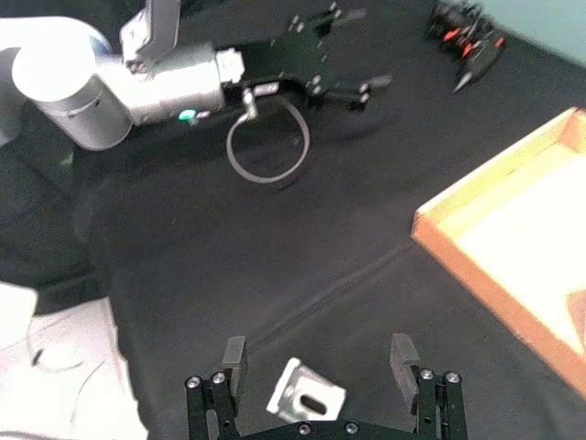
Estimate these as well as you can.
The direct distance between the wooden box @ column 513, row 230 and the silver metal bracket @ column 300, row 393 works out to 23.5 cm.
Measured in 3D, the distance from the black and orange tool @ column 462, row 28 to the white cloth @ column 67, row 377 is 123.1 cm.
